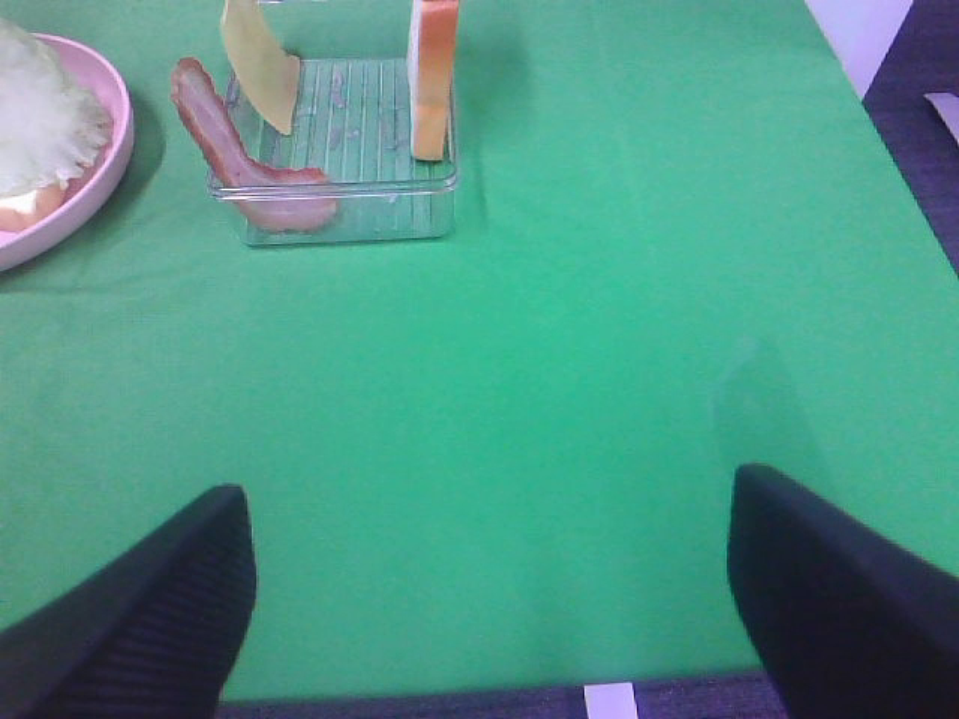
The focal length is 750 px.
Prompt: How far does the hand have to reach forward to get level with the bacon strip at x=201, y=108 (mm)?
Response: 307 millimeters.

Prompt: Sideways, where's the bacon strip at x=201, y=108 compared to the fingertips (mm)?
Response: 137 millimeters left.

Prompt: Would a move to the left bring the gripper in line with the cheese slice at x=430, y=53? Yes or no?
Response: Yes.

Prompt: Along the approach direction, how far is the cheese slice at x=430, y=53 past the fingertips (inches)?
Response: 13.0 inches.

